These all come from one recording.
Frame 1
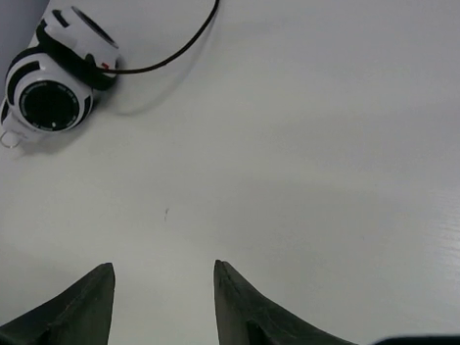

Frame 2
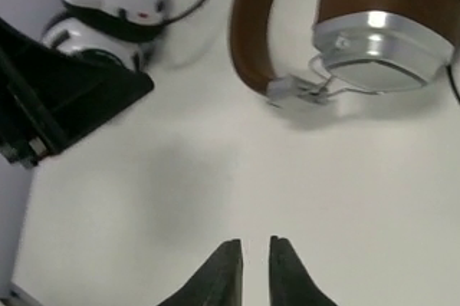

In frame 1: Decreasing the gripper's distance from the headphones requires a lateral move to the left.
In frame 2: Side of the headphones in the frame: right.
